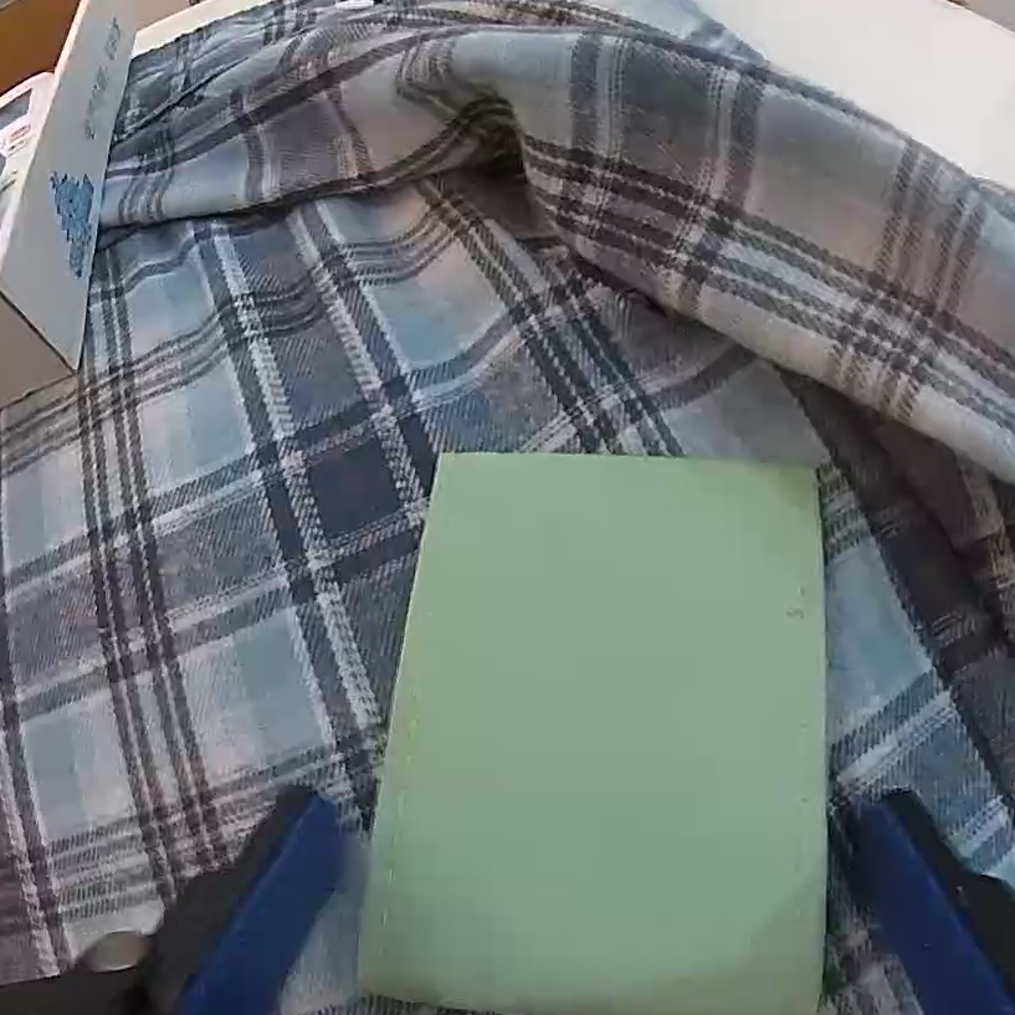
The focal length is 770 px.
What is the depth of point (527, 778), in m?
0.115
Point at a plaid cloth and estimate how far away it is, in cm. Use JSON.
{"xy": [507, 201], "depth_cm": 15.7}
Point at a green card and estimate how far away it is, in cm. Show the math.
Pixel: (604, 779)
Edges: (391, 726), (825, 753)
Size in the image = √((825 − 391)² + (753 − 726)²) = 435 px
Actual size ≈ 6.9 cm
Depth = focal length × actual size ÷ size in the image = 770 × 6.9 ÷ 435 = 12.2 cm
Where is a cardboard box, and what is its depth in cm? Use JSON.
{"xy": [10, 336], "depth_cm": 12.9}
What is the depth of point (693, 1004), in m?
0.099
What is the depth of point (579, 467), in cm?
13.5
